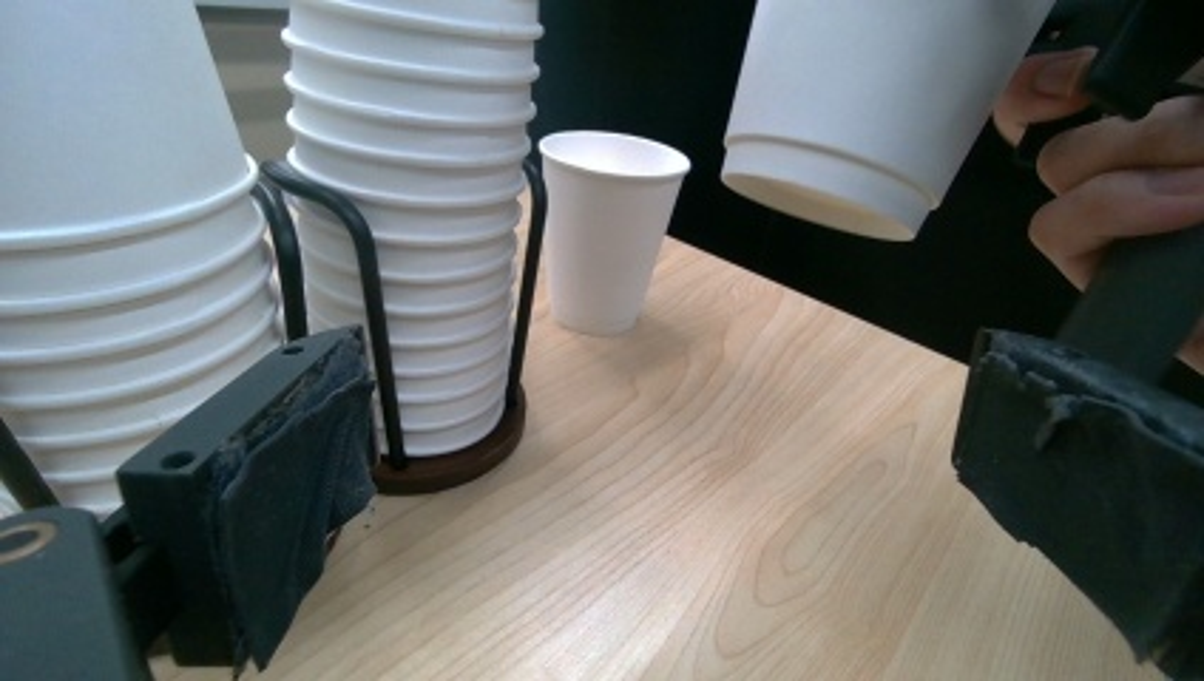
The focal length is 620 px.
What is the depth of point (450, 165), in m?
0.204
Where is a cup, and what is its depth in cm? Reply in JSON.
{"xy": [611, 174], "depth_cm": 32.7}
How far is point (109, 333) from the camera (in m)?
0.147
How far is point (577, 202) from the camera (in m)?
0.344
